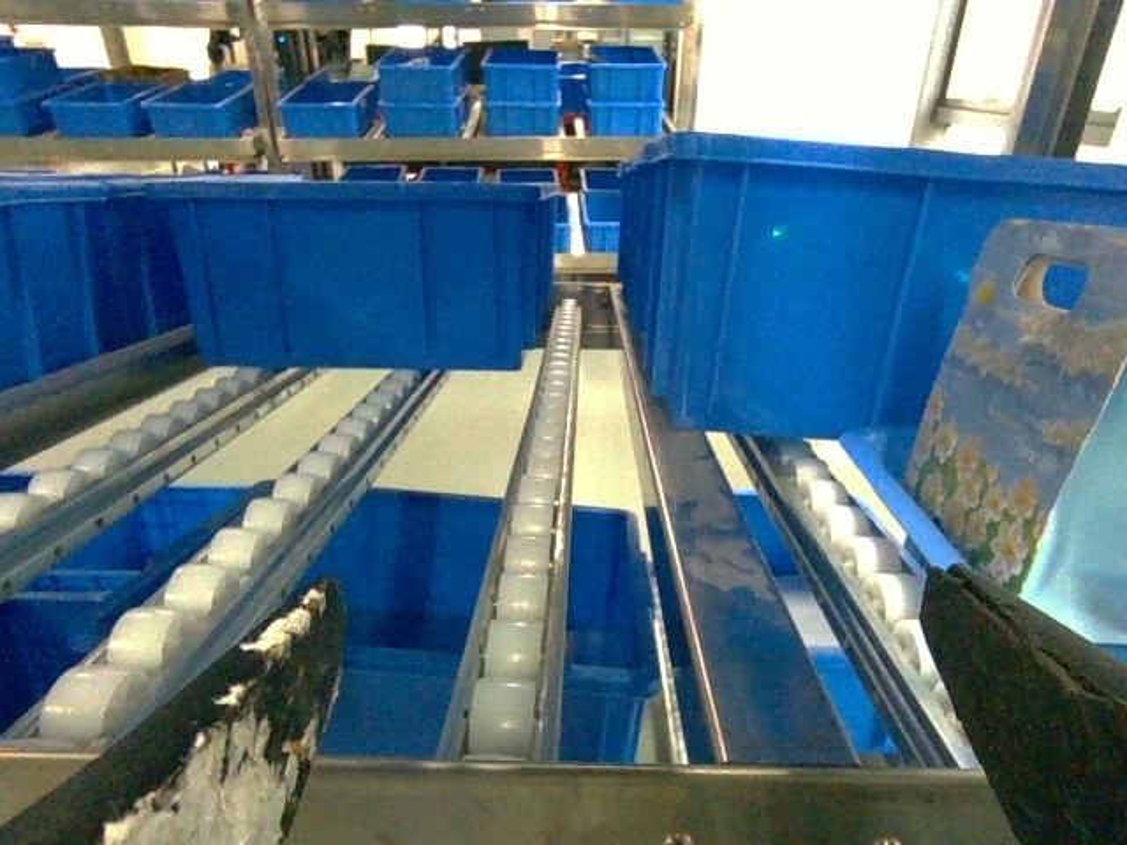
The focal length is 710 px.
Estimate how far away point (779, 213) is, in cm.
38.9
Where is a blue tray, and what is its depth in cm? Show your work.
Location: (796, 273)
Edges: (858, 427), (878, 148)
Size in pixels = sqrt((878 - 858)^2 + (427 - 148)^2) = 280 px
True size ≈ 16.1 cm
Distance from the camera = focal length * true size / size in pixels = 710 * 16.1 / 280 = 40.8 cm
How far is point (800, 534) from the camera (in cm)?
39.8
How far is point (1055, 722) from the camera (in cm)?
7.6
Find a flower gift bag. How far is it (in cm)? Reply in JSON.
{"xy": [1031, 374], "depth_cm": 28.0}
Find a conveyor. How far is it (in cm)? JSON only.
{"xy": [761, 757], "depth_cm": 21.6}
